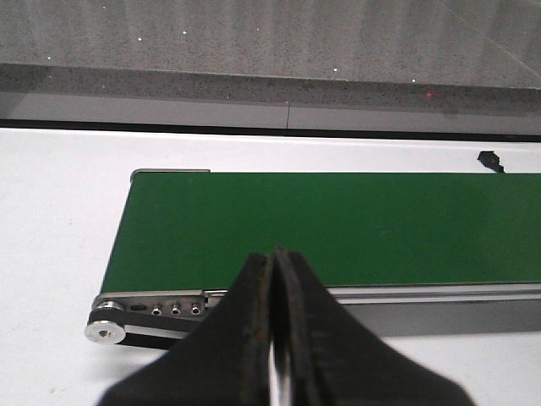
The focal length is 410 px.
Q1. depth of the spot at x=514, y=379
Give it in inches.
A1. 13.7 in

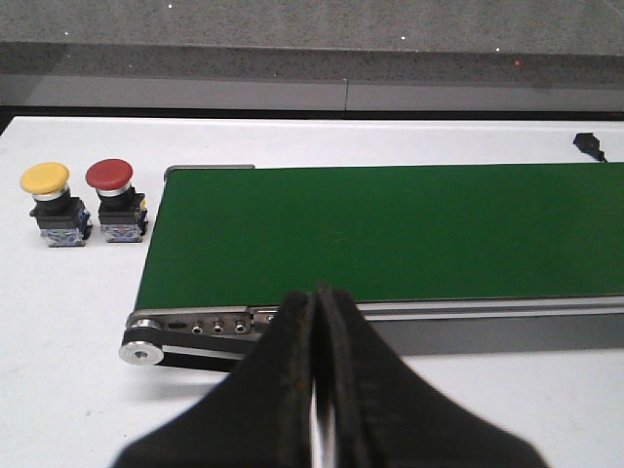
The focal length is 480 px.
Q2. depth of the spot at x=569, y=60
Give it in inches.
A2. 22.3 in

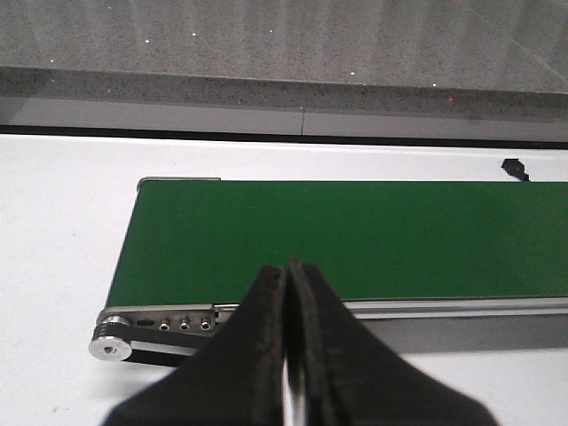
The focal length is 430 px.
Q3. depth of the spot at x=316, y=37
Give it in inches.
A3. 27.6 in

